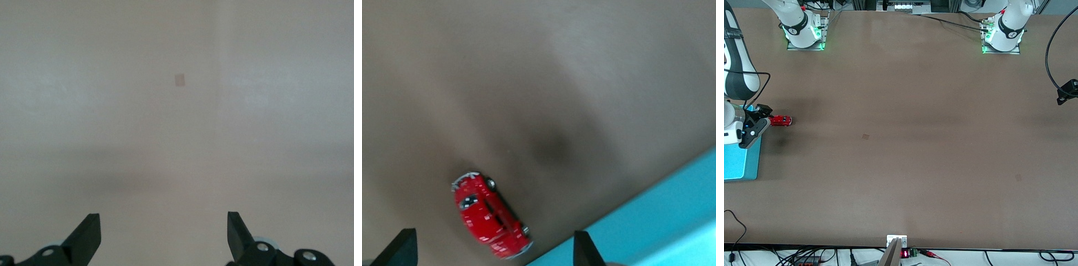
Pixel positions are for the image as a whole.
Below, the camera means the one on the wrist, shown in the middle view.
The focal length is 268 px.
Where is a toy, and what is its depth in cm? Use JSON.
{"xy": [490, 215], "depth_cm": 27.8}
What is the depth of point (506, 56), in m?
0.268
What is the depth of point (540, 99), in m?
0.273
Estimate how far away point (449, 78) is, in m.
0.283
